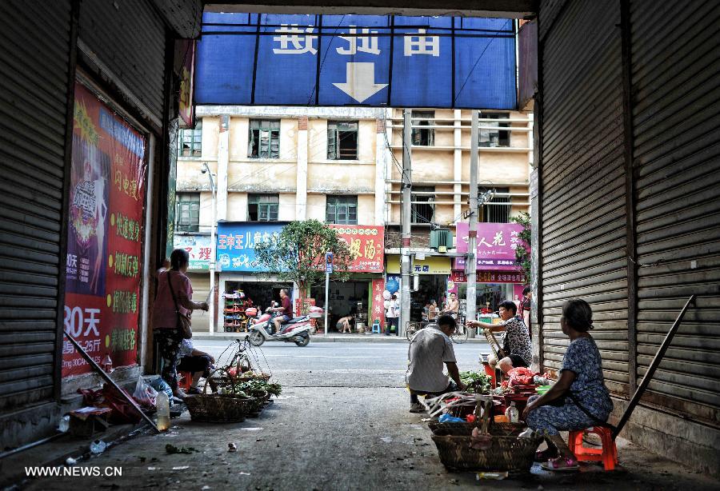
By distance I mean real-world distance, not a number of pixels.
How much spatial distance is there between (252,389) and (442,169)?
25.2 meters

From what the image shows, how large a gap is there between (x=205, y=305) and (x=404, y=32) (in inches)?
246

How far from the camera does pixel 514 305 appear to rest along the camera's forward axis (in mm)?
9359

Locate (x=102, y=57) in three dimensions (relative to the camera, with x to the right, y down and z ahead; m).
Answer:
(-2.66, -1.95, 6.97)

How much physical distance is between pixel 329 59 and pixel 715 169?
8027 millimetres

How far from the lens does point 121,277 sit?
802cm

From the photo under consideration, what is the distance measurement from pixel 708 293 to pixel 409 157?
21189 millimetres

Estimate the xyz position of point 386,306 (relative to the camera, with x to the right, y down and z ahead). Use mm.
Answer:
(1202, 2744, 30188)

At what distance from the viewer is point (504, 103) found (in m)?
11.6

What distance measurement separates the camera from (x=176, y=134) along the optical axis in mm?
9977

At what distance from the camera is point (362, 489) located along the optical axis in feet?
15.0

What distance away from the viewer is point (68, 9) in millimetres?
6020

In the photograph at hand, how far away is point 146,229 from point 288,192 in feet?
72.1

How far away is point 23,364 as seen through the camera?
17.4ft

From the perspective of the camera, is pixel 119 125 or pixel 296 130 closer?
pixel 119 125

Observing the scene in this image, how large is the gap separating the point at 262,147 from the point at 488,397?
27.4 metres

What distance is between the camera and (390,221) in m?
31.2

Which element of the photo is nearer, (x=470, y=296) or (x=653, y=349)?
(x=653, y=349)

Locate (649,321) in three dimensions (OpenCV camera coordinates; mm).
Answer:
(2539, 664, 5910)

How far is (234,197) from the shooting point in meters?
30.9

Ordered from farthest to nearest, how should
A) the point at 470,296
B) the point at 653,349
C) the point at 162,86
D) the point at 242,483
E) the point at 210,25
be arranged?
the point at 470,296
the point at 210,25
the point at 162,86
the point at 653,349
the point at 242,483

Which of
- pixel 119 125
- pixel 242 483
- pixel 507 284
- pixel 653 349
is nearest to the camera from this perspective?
pixel 242 483
